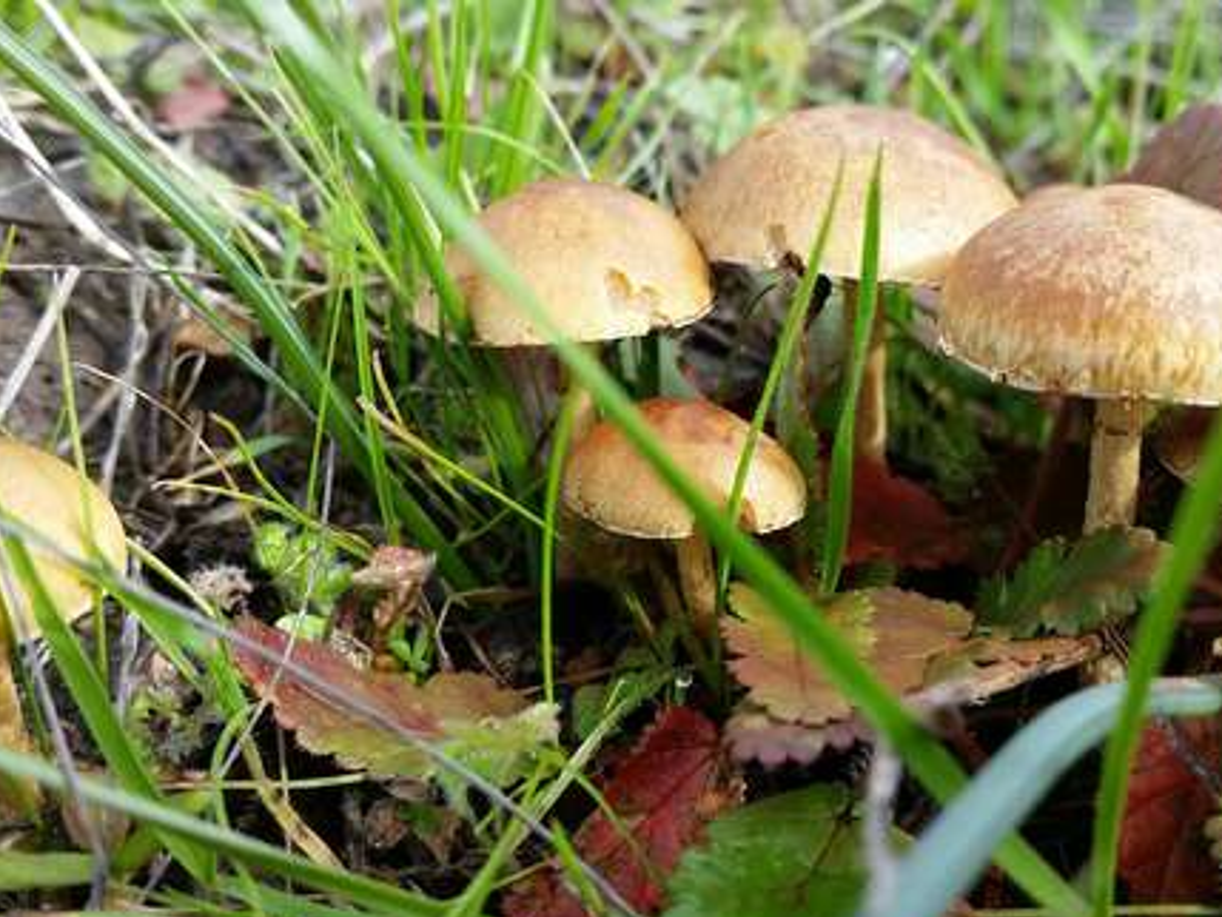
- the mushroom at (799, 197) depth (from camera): 0.219 meters
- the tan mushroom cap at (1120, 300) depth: 0.189 meters
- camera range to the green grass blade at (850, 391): 0.202 meters
